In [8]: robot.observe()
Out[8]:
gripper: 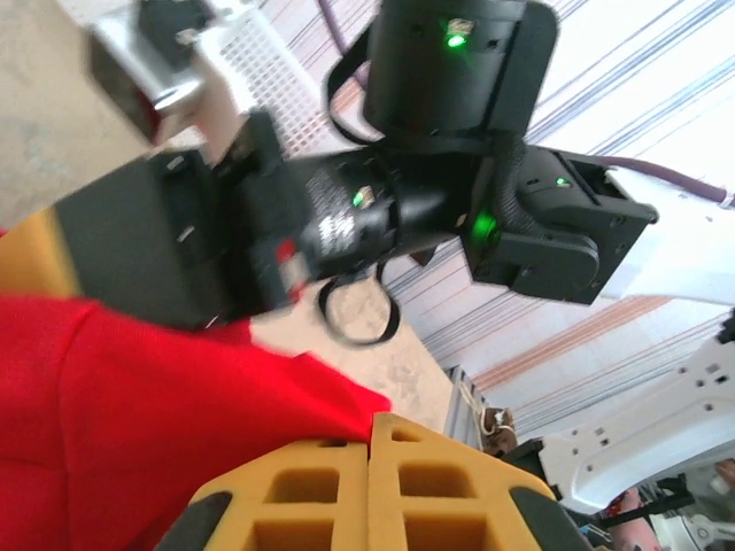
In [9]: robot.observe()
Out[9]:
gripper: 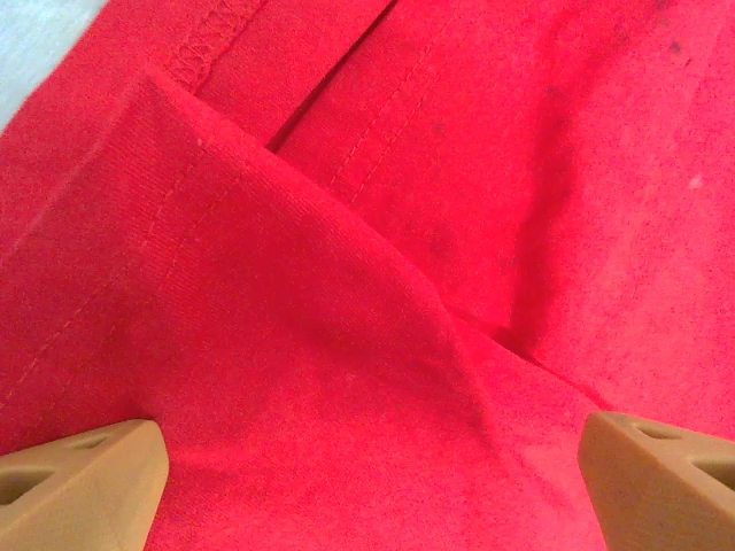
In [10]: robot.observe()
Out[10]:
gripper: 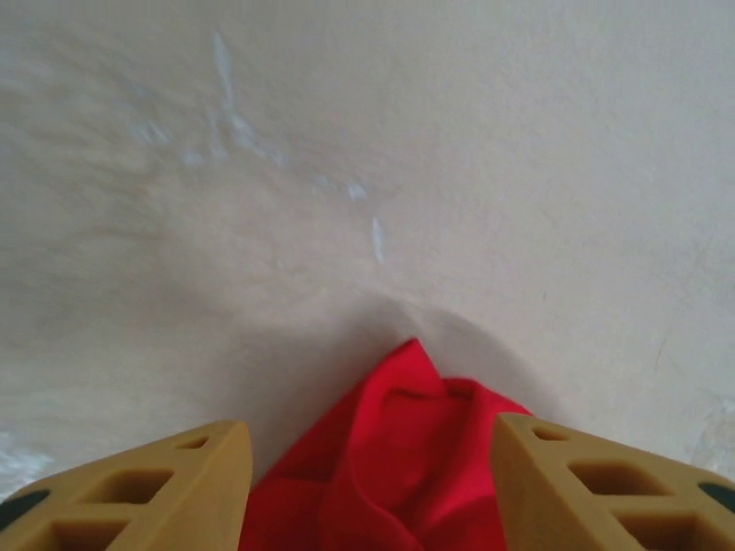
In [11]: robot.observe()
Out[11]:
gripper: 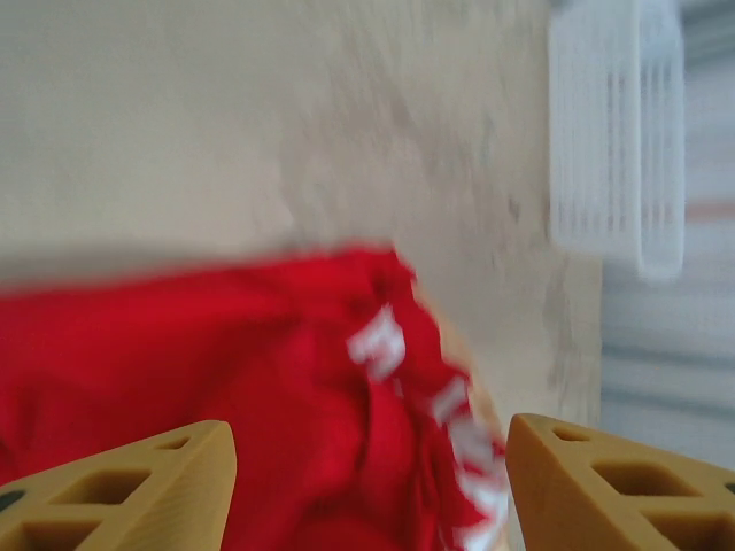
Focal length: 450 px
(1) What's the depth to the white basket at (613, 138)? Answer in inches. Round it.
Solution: 18
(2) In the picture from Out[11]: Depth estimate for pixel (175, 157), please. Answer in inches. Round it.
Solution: 8
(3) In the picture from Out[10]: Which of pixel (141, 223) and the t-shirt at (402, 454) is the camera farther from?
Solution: t-shirt at (402, 454)
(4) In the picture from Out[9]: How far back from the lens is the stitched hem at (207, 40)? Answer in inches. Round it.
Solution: 3
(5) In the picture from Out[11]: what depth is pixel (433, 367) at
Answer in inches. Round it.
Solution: 10
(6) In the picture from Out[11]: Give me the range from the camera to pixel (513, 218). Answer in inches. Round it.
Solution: 19
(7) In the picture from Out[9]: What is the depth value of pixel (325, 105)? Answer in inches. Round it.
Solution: 4
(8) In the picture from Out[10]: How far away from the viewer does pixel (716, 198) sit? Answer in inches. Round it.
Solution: 9
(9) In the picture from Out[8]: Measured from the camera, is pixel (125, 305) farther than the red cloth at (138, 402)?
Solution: Yes.
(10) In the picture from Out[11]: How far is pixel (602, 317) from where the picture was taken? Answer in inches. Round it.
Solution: 30
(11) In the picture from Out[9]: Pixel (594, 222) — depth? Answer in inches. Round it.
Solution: 5
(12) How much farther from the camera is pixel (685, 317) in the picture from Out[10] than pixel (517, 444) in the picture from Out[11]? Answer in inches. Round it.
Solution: 5
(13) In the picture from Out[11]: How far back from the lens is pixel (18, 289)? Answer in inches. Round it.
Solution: 7
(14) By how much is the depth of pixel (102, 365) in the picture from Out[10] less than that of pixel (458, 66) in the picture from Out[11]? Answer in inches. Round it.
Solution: 11
